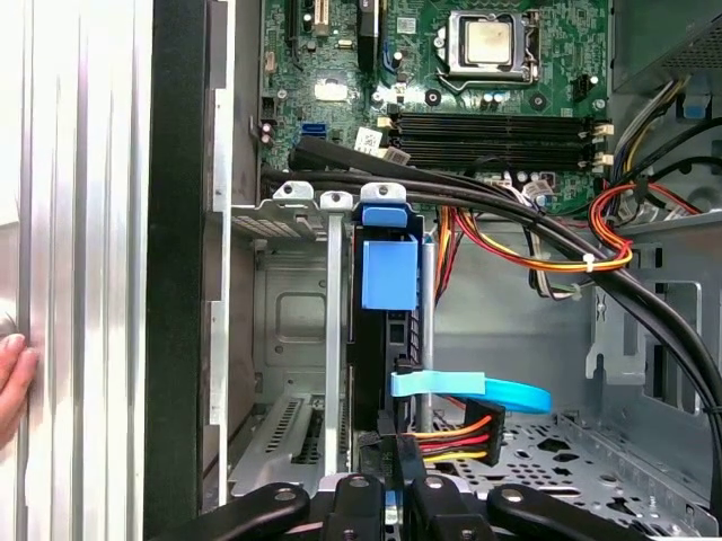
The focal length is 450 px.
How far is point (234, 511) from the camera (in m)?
0.096
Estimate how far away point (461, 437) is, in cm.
17.2
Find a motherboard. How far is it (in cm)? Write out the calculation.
Location: (449, 83)
Opposite edges: (261, 105), (606, 105)
Size in pixels = 606 - 261 = 345 px
True size: about 24.2 cm
Distance = focal length * true size / size in pixels = 450 * 24.2 / 345 = 31.6 cm
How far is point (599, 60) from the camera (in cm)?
31.6
